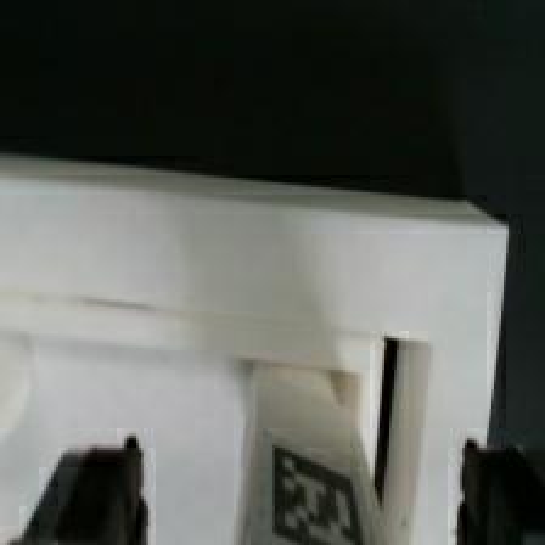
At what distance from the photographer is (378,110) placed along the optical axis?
13.0 centimetres

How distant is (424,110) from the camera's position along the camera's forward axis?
130 mm

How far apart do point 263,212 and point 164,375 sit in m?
0.059

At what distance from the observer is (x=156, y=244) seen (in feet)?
0.356

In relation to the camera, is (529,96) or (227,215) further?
(529,96)

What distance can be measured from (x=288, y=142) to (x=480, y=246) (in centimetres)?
6.2

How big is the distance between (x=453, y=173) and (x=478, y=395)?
44mm

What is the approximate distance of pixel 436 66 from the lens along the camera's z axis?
12.8cm

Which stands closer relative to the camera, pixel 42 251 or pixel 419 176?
pixel 42 251

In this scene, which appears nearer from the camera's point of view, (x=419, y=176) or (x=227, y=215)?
(x=227, y=215)

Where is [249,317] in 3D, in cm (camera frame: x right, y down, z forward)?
(-0.8, 0.8, 11.2)

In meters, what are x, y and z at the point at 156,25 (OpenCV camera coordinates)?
(-0.039, -0.045, 0.126)

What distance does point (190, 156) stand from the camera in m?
0.132

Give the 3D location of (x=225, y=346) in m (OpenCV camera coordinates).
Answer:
(-0.015, 0.013, 0.113)

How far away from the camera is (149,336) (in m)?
0.112

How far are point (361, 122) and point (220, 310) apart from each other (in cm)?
6.0

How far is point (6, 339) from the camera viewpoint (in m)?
0.136

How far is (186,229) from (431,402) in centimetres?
7.8

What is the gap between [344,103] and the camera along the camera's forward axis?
13.0cm

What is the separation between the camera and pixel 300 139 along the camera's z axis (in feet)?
0.431

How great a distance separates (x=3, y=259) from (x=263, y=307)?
0.242 feet
